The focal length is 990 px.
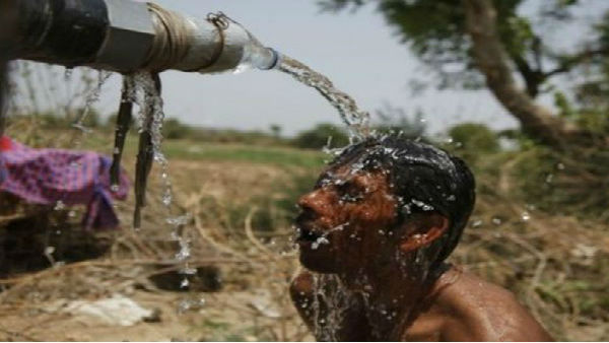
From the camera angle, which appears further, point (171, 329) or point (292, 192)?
point (292, 192)

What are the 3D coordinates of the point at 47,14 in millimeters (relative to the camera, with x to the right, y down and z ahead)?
(-389, -237, 1492)

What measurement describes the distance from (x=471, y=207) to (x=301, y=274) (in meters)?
0.62

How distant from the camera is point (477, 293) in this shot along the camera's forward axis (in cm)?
257

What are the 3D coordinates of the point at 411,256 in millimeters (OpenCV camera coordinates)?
(277, 219, 2551)

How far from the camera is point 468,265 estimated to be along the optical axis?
6.36 meters

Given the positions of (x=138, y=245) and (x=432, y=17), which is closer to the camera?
(x=138, y=245)

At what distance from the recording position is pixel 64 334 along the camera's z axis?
518cm

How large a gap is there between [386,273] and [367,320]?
0.66ft

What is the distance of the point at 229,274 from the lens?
6941 millimetres

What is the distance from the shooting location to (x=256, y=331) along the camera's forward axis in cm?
529

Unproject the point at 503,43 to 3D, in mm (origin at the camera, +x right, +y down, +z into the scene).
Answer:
(2709, -1744, 13398)

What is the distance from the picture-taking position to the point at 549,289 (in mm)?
6191

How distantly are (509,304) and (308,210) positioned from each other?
0.57 m

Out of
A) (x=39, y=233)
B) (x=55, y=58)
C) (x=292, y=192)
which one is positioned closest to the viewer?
(x=55, y=58)

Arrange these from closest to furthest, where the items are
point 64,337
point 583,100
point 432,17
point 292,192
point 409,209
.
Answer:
point 409,209, point 64,337, point 292,192, point 583,100, point 432,17

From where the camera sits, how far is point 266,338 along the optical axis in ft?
17.0

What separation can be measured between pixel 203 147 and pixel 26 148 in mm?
18388

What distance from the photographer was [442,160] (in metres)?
2.56

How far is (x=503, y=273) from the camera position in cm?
635

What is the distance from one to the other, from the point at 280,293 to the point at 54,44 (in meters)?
4.10

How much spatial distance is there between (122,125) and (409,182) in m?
0.75

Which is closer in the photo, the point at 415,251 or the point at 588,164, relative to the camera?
the point at 415,251
